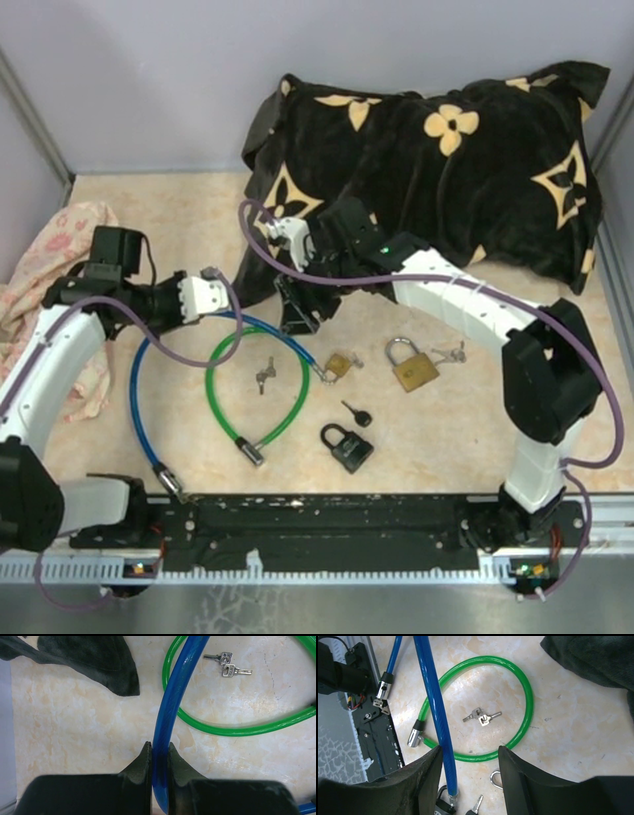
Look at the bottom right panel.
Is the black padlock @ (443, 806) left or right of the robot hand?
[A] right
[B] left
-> [B]
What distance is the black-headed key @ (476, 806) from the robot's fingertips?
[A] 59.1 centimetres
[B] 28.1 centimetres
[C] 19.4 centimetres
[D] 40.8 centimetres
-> [C]
